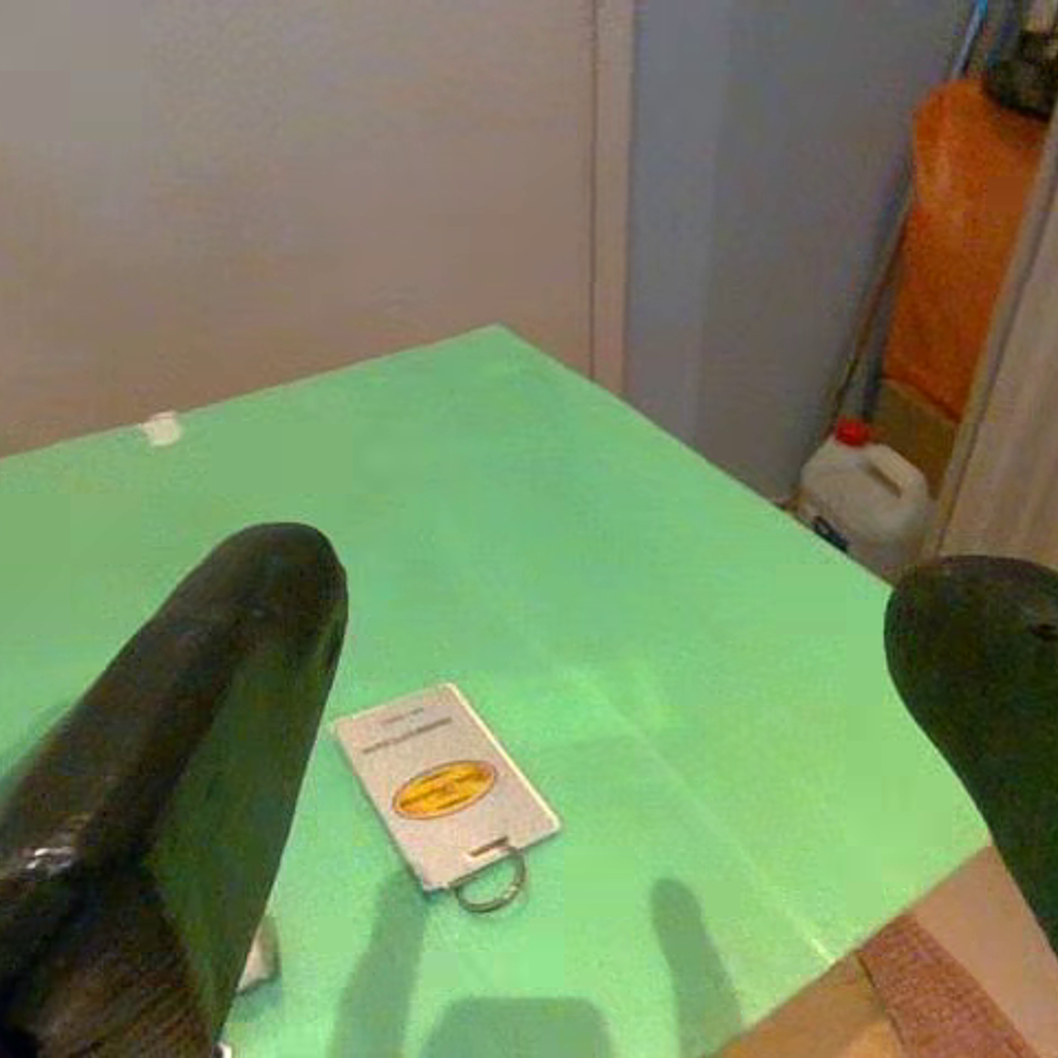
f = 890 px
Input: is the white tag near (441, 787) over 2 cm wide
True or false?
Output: True
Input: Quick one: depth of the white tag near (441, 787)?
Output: 29.6 cm
